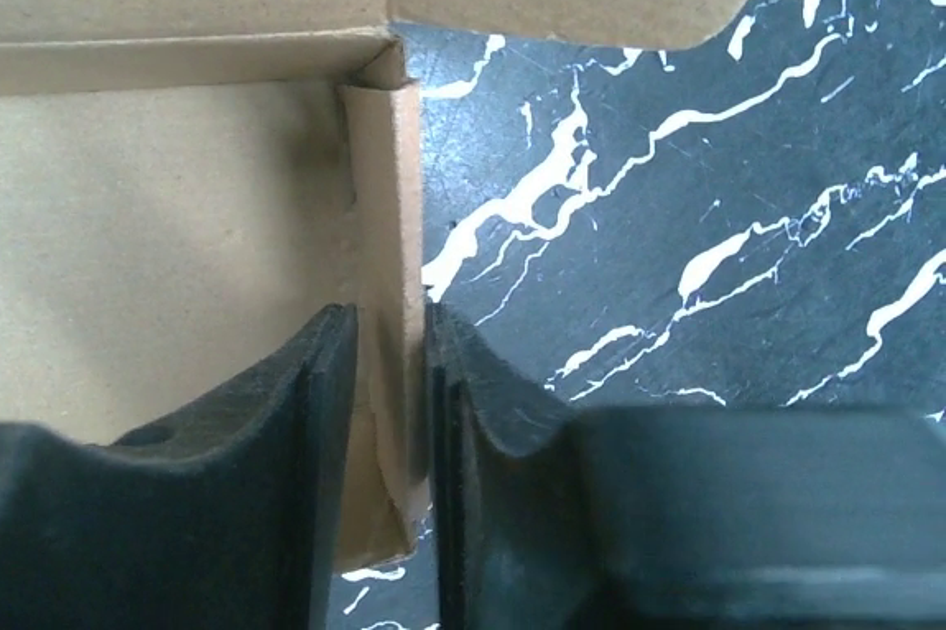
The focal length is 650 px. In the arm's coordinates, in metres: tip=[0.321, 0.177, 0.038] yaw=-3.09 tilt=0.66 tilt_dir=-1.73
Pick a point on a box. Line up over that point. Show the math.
Box: pixel (158, 107)
Going straight down, the gripper lands at: (385, 314)
Offset right in the image ≈ -0.049 m
Offset up in the image ≈ 0.046 m
Image right, in the arm's axes = (cos(yaw), sin(yaw)) = (cos(-3.09), sin(-3.09)) = (-0.999, -0.052)
Image up, in the arm's axes = (-sin(yaw), cos(yaw)) = (0.052, -0.999)
Move = offset right · image right + offset up · image up = -0.049 · (-0.999, -0.052) + 0.046 · (0.052, -0.999) = (0.051, -0.043) m
New position = tip + move = (0.321, 0.177) + (0.051, -0.043) = (0.372, 0.134) m
Distance to move = √(0.051² + (-0.043)²) = 0.067 m
Lined up before the move (within 0.02 m)? 0.067 ≥ 0.02, so no
